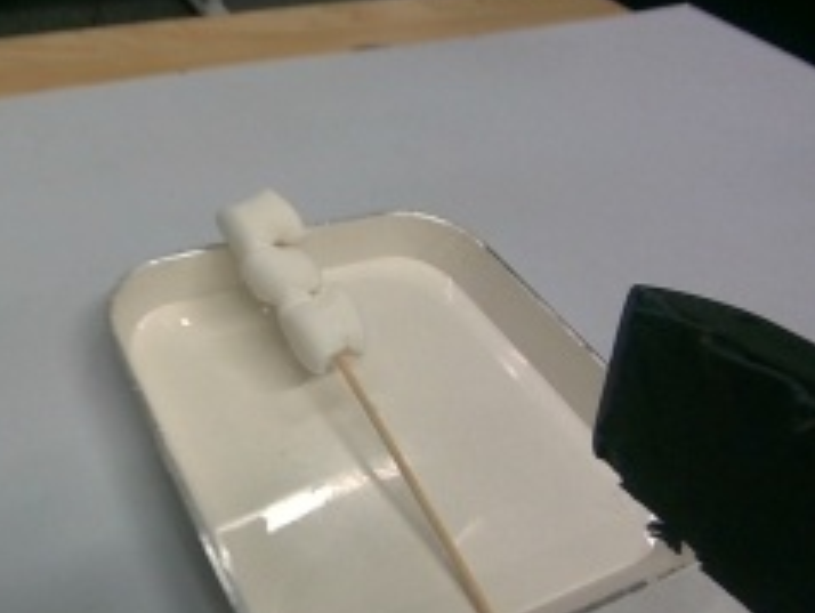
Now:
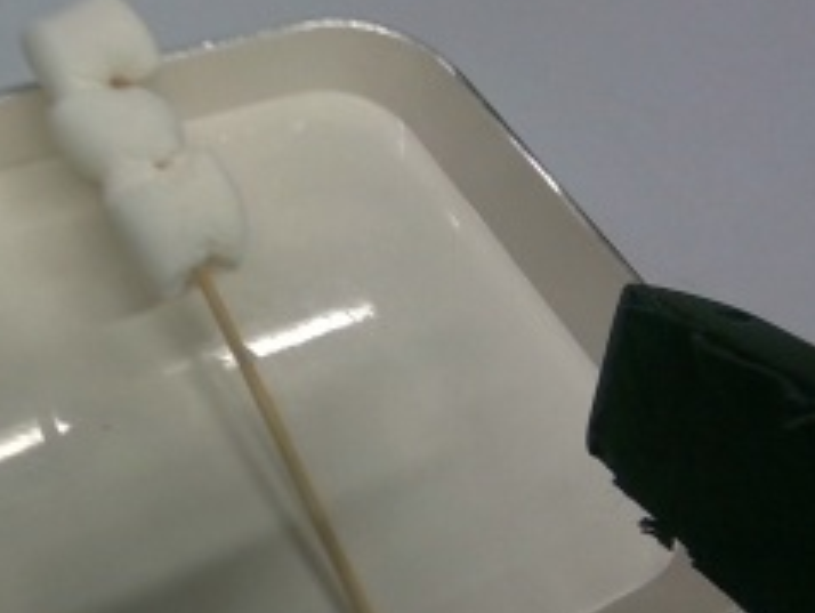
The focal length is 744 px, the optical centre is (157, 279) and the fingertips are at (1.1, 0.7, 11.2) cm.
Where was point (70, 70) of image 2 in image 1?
[253, 235]
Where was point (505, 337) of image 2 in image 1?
[529, 409]
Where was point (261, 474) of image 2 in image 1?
[385, 485]
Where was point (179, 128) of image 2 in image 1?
[319, 273]
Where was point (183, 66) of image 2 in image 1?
[314, 237]
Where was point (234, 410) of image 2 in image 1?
[363, 446]
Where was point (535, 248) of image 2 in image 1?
[545, 355]
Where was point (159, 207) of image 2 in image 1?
[315, 317]
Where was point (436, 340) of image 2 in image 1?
[486, 409]
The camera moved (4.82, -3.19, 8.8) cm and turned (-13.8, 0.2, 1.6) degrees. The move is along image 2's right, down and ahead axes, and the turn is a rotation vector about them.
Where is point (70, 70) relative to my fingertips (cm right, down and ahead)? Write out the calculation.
In image 1: (253, 235)
Lens distortion: small
Corrected for the turn = (253, 235) rotated by (13.8, -0.2, -1.6) degrees = (251, 46)
Disparity in x = 251 − 70 = 181 px
Pixels from centre = 251 − 157 = 94 px
Depth = (focal length × move right − pixels from centre × move ahead) / disparity = (744 × 4.82 − 94 × 8.8) / 181 = (3586.08 − 827.2) / 181 = 2758.88 / 181 = 15.2 cm
Right of the camera = (x − centre x) × depth / focal length = (70 − 157) × 15.2 / 744 = -1.8 cm
Down from the camera = (y − centre y) × depth / focal length = (70 − 279) × 15.2 / 744 = -4.3 cm
Offset = (right, down, depth) − fingertips = (-1.8, -4.3, 15.2) − (1.1, 0.7, 11.2) = (-2.9, -5.0, 4.0) cm
Between the fingers? no
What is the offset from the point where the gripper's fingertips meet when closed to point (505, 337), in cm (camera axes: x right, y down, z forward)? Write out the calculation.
In image 1: (529, 409)
Lens distortion: small
Corrected for the turn = (529, 409) rotated by (13.8, -0.2, -1.6) degrees = (523, 218)
Disparity in y = 218 − 337 = -119 px
Pixels from centre = 218 − 279 = -61 px
Depth = (focal length × move down − pixels from centre × move ahead) / disparity = (744 × (-3.19) − (-61) × 8.8) / (-119) = (-2373.36 − (-536.8)) / (-119) = -1836.56 / (-119) = 15.4 cm
Right of the camera = (x − centre x) × depth / focal length = (505 − 157) × 15.4 / 744 = 7.2 cm
Down from the camera = (y − centre y) × depth / focal length = (337 − 279) × 15.4 / 744 = 1.2 cm
Offset = (right, down, depth) − fingertips = (7.2, 1.2, 15.4) − (1.1, 0.7, 11.2) = (6.1, 0.5, 4.2) cm
Between the fingers? no
